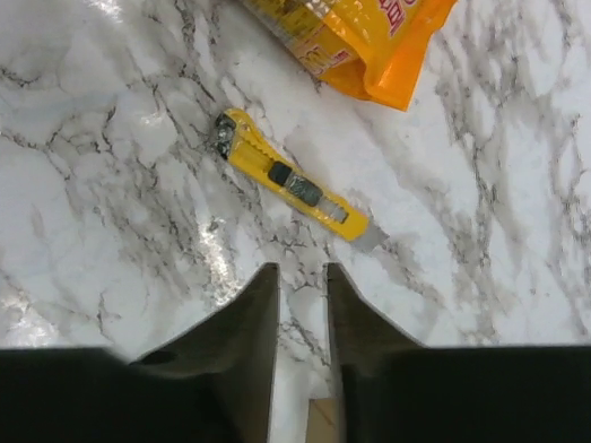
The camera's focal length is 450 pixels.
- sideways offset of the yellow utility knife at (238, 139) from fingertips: 4.5 cm to the left
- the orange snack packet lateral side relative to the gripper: Right
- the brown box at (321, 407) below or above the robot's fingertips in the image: Below
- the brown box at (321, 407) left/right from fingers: 0.7 cm to the right
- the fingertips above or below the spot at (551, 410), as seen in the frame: Above
